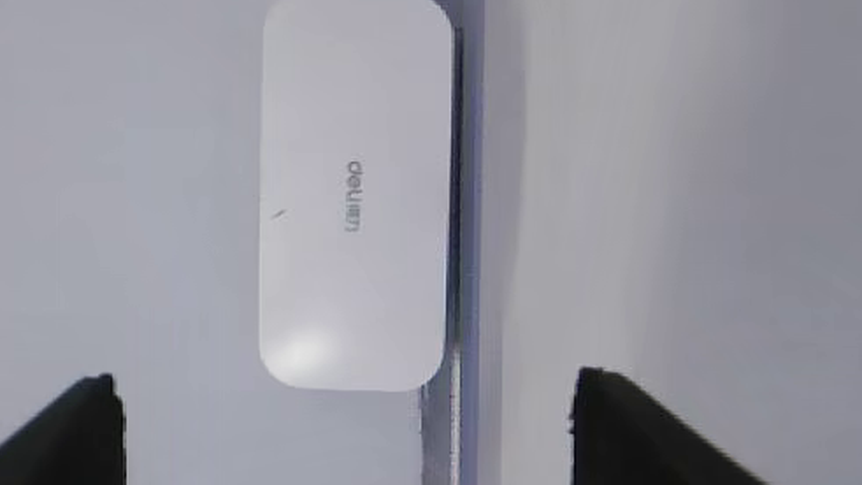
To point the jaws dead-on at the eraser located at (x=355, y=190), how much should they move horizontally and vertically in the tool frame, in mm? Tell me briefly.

Move 6 mm to the right and 26 mm down.

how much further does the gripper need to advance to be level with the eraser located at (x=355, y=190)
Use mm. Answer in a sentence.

The gripper's remaining advance to be level with the eraser located at (x=355, y=190) is 162 mm.

